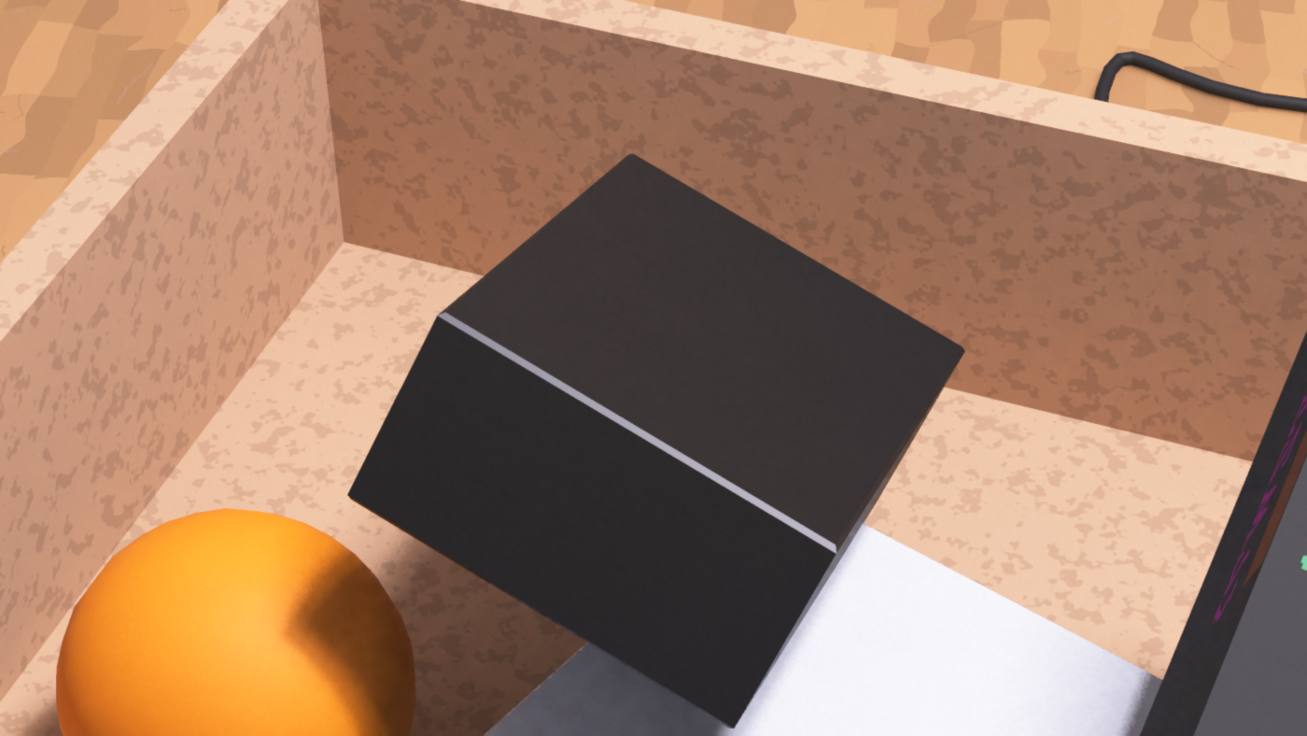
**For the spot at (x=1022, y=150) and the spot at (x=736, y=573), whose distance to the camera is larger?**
spot at (x=1022, y=150)

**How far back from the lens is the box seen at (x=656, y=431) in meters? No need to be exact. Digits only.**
0.49

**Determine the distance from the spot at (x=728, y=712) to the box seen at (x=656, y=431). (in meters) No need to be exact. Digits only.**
0.05

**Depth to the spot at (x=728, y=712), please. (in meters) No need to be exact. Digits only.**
0.50

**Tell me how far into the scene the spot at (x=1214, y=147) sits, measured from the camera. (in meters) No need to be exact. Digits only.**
0.60

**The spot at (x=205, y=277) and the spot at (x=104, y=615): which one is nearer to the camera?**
spot at (x=104, y=615)

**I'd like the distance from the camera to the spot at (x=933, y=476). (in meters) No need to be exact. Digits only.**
0.64

